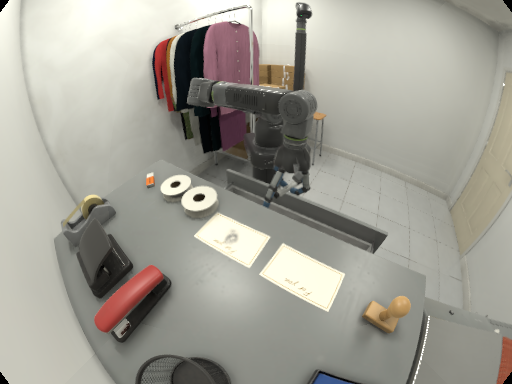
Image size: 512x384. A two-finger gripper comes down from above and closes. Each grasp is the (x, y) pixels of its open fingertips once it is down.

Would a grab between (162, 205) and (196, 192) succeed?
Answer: No

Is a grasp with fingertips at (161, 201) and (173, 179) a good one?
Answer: Yes

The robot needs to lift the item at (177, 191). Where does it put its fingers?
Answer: [[161, 195], [194, 184]]

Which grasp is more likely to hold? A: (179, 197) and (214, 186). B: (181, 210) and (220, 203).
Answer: B

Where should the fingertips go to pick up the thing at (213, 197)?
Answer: [[181, 209], [219, 198]]

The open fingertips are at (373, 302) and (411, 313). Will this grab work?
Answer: Yes

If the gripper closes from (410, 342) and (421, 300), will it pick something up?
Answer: No

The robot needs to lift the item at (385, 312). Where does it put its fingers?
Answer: [[379, 330], [403, 292]]

